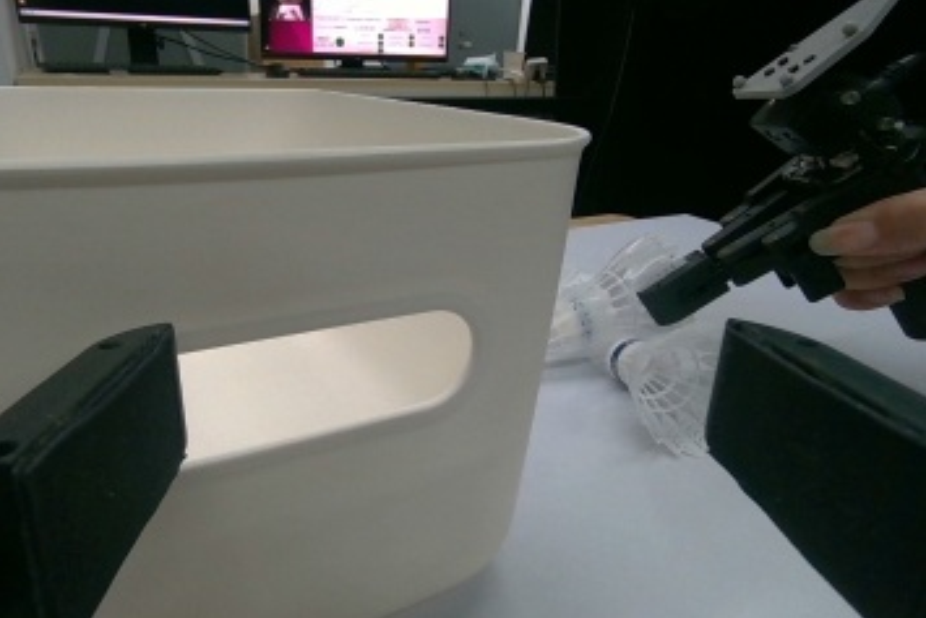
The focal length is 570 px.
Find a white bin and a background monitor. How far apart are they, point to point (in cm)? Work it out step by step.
White bin: at (58, 215), depth ≈ 9.1 cm
Background monitor: at (350, 29), depth ≈ 173.8 cm
Difference across the image ≈ 85.1 cm
Depth difference = 173.8 - 9.1 = 164.7 cm
Straight-line distance = √(difference across the image² + depth difference²) = √(85.1² + 164.7²) = 185.4 cm
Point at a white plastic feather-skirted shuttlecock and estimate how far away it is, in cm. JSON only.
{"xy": [666, 363], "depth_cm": 29.3}
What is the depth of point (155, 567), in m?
0.126
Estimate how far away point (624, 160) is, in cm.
145.1
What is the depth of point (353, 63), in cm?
179.4
